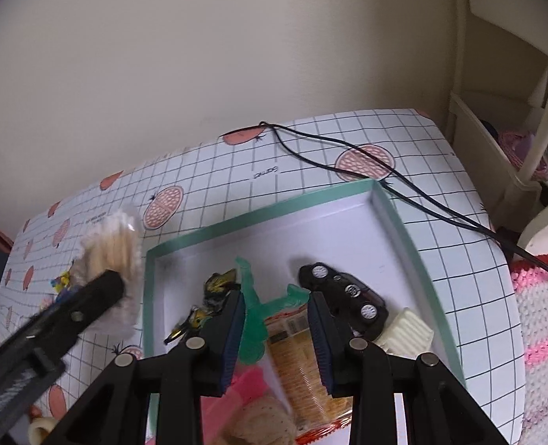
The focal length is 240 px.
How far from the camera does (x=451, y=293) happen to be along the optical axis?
154 millimetres

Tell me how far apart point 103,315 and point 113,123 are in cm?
41.6

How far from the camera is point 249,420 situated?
0.388 feet

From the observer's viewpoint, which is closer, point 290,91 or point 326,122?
point 326,122

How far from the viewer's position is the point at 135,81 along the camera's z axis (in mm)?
309

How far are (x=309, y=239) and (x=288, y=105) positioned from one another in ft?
0.834

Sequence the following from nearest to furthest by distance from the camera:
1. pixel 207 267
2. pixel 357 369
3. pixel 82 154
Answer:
1. pixel 357 369
2. pixel 207 267
3. pixel 82 154

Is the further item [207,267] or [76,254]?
[76,254]

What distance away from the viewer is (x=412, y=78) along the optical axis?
0.294 metres

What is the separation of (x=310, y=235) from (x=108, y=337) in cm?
25.8

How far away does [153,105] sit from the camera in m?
0.351

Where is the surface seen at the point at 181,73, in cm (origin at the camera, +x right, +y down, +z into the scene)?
(-14.5, -23.7, 31.1)

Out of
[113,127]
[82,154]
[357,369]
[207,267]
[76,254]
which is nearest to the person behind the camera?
[357,369]

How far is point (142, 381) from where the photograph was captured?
0.190 ft

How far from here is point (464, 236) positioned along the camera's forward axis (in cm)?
17.5

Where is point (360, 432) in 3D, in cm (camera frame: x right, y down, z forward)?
(2.1, 4.9, 3.8)

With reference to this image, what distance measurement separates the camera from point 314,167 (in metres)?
0.268

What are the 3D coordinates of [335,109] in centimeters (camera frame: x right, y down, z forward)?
(10.1, -18.8, 36.4)

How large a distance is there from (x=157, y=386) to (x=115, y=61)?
0.448 meters

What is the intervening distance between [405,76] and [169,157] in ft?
1.343

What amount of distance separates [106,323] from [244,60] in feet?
1.186

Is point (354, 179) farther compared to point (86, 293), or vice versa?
point (354, 179)

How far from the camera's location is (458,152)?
33.2 centimetres
